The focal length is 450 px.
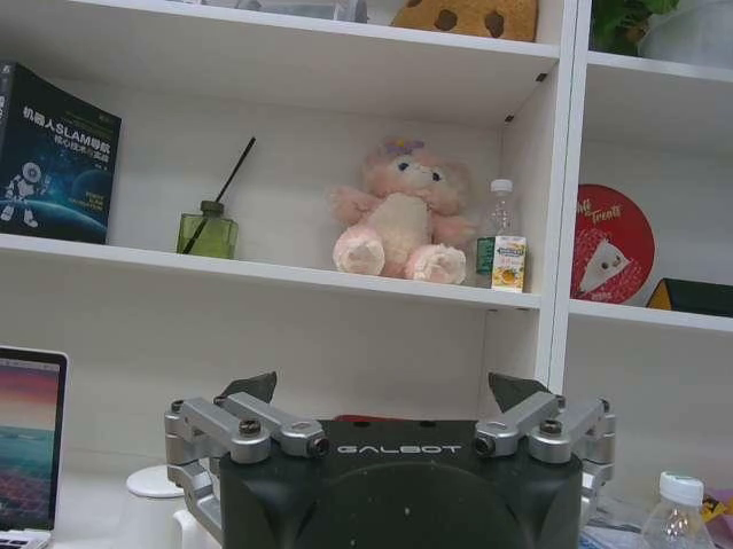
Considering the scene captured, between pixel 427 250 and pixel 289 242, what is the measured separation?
0.907 feet

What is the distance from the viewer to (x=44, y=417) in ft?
1.518

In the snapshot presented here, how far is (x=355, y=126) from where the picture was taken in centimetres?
80.2

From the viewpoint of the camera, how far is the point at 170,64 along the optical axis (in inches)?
27.42

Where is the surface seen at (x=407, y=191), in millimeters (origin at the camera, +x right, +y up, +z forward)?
(65, 129, 703)

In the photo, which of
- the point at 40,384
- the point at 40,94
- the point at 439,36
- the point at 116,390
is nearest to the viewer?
the point at 40,384

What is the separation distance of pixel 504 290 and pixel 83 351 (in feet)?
2.276

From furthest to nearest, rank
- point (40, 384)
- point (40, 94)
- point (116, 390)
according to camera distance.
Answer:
point (116, 390), point (40, 94), point (40, 384)

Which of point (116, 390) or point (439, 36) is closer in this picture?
point (439, 36)

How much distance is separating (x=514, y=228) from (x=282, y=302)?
0.394m

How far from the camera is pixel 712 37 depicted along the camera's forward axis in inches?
24.48

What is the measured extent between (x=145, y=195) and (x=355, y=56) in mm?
433

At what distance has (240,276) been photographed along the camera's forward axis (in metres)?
0.577

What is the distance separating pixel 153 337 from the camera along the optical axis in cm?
76.1

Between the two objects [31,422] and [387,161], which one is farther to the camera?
[387,161]

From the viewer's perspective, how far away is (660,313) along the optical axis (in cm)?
56.4

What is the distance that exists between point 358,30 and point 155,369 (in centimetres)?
61.7

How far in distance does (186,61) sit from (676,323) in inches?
30.59

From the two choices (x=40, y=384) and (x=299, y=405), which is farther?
(x=299, y=405)

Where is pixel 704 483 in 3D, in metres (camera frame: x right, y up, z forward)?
(0.579, -0.358, 0.765)

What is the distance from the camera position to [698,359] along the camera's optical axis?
787 millimetres

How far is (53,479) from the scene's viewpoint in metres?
0.462

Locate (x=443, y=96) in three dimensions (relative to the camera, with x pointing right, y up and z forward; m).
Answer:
(0.122, 0.281, 0.711)
